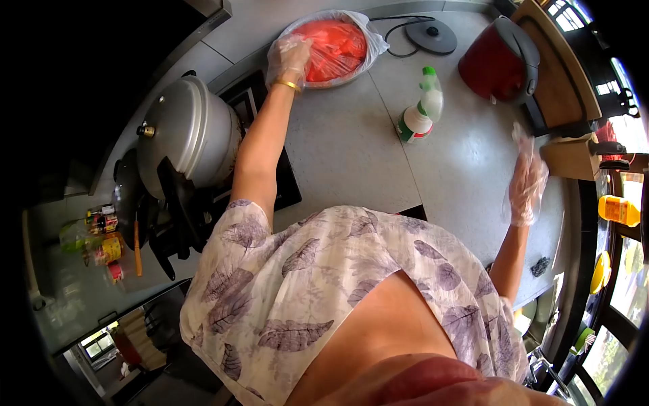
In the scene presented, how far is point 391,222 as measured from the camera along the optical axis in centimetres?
27.7

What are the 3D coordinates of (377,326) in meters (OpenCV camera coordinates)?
(0.031, 0.086, 0.147)

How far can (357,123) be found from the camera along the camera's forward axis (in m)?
0.482

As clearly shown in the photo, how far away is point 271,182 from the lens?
327 mm

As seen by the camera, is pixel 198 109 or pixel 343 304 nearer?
pixel 343 304

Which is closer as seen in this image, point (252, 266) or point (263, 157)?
point (252, 266)

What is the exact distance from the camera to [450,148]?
45.1cm

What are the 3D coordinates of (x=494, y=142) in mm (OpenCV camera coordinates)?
(424, -203, 423)

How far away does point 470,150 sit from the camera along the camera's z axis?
1.452 feet

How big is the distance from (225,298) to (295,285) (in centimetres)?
6.4

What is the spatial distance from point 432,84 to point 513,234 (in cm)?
29.2

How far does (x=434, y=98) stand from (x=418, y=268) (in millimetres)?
247

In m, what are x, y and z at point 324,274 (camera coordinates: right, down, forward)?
(-0.013, 0.053, 0.188)

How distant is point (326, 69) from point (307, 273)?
0.400 metres

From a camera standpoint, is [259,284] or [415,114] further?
[415,114]

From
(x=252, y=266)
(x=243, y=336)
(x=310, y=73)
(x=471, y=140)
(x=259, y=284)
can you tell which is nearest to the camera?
(x=243, y=336)

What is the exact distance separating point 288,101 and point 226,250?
0.897 ft

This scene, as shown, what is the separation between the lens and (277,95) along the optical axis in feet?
0.967

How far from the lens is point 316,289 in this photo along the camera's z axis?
0.174 metres

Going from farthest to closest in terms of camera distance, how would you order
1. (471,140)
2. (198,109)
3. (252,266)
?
(471,140) > (198,109) > (252,266)

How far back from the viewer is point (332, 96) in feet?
1.568

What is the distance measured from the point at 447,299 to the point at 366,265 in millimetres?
95

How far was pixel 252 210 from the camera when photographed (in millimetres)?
250
